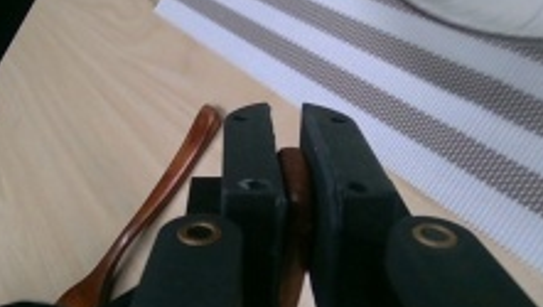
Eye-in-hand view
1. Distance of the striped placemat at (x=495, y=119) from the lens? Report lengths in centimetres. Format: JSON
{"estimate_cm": 19.4}
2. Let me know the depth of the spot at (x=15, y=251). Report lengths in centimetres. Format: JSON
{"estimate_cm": 37.2}
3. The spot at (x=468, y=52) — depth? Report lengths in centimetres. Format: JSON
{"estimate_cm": 20.7}
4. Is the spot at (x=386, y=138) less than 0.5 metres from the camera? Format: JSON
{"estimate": true}
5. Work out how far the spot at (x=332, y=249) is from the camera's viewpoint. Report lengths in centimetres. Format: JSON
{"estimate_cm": 7.8}
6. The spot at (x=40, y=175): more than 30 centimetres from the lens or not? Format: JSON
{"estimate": true}
